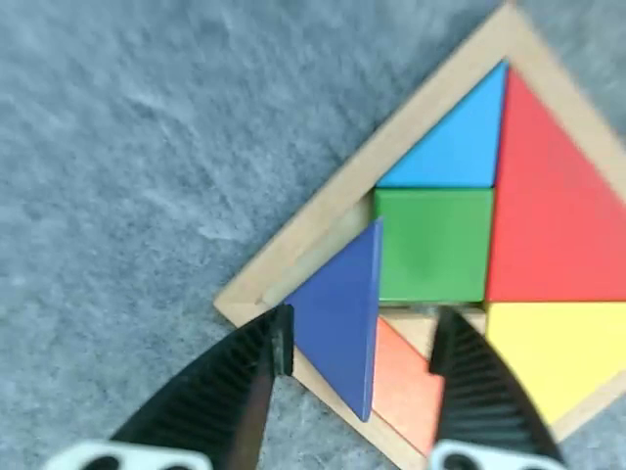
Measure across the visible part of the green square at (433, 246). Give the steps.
Real size: about 3.5 cm
Opposite edges: (433, 189), (433, 301)
Size in pixels = 301 - 189 = 112 px
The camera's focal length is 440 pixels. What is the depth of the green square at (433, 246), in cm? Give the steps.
Distance from the camera = focal length * real size / size in pixels = 440 * 3.5 / 112 = 13.8 cm
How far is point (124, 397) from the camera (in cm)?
15.8
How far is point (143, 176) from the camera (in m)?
0.137
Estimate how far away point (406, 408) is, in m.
0.150
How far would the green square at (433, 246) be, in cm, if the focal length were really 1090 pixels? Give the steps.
Distance from the camera = focal length * real size / size in pixels = 1090 * 3.5 / 112 = 34.1 cm
